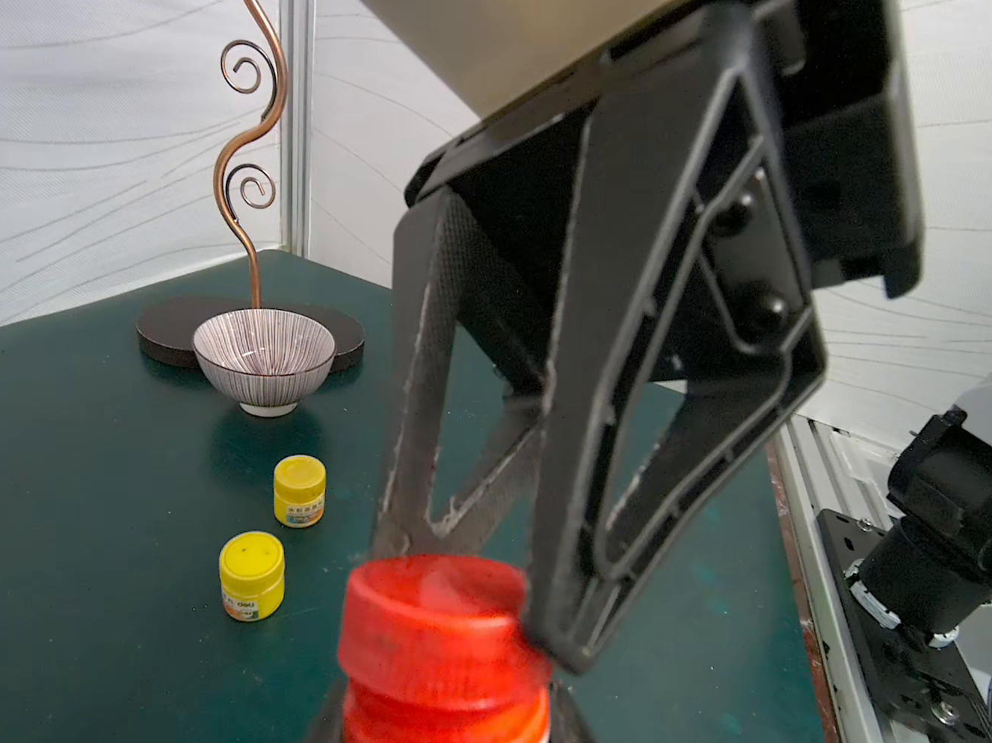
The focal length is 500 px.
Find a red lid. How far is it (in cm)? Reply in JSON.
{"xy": [435, 648], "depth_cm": 6.9}
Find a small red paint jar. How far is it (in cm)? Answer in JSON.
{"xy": [445, 704], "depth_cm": 6.8}
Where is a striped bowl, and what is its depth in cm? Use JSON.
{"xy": [265, 349], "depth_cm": 45.6}
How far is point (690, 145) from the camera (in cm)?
6.8
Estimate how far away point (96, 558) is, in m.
0.29
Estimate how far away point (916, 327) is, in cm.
54.0
